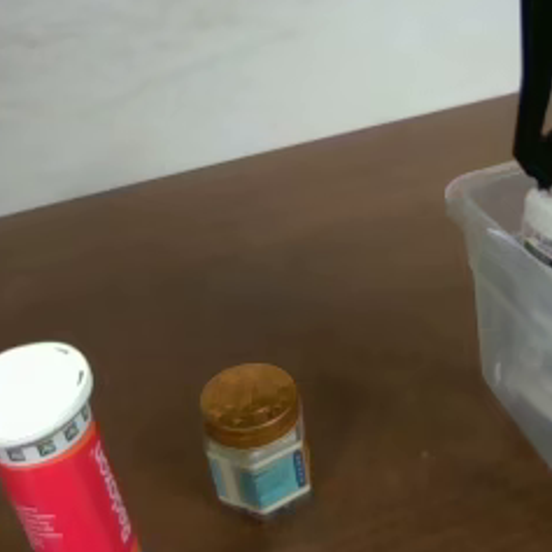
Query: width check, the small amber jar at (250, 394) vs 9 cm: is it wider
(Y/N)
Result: N.
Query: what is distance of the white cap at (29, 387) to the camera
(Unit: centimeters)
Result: Roughly 17.8 cm.
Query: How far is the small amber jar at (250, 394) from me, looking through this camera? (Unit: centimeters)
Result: Roughly 29.4 cm.
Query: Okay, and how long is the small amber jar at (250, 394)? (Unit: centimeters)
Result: Roughly 6.1 cm.
